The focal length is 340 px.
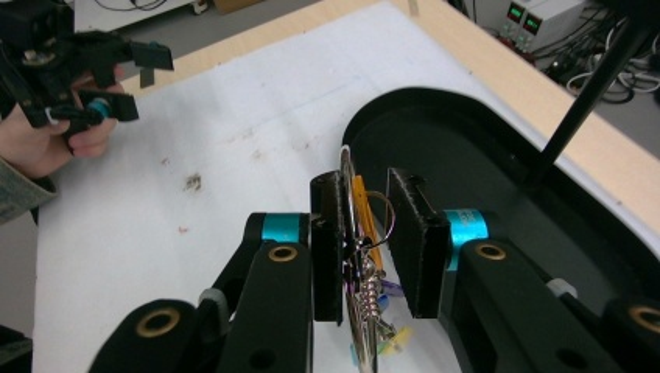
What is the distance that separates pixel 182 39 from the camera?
1696 millimetres

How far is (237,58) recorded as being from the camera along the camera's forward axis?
0.47 meters

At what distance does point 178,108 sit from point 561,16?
1431 mm

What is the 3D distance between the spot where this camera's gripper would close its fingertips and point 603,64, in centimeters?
18.0

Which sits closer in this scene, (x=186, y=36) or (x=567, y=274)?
(x=567, y=274)

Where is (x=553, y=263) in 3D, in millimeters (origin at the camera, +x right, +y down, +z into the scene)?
(179, 62, 269)

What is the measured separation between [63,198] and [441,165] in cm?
41.2

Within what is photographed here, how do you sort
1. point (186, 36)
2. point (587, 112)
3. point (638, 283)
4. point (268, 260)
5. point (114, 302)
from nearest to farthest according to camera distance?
point (268, 260), point (587, 112), point (638, 283), point (114, 302), point (186, 36)

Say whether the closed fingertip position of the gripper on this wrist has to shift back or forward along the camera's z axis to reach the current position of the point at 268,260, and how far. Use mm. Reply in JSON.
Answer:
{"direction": "back", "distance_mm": 46}

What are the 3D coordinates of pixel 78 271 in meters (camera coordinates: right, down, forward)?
(-0.242, 0.082, 0.324)

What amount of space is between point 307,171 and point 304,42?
0.22m

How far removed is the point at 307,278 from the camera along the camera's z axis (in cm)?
6.1

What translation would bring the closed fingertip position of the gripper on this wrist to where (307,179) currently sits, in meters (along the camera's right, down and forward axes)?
(-0.031, -0.013, 0.233)

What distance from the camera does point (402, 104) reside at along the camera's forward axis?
0.37 metres

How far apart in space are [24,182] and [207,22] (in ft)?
5.54

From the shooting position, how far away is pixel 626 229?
249 mm

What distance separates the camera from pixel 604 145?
34.2 cm

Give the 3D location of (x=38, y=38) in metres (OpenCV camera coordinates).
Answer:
(-0.249, -0.127, 0.287)

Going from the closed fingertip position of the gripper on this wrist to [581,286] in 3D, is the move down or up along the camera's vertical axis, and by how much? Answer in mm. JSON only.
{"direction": "down", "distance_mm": 71}

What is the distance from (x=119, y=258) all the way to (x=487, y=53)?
482mm

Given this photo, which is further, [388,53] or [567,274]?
[388,53]

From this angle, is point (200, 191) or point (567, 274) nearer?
point (567, 274)

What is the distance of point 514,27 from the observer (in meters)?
1.33

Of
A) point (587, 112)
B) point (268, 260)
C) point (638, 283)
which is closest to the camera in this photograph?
point (268, 260)

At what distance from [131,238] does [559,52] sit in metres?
1.59

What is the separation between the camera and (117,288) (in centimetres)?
30.9

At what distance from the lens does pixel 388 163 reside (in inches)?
13.48
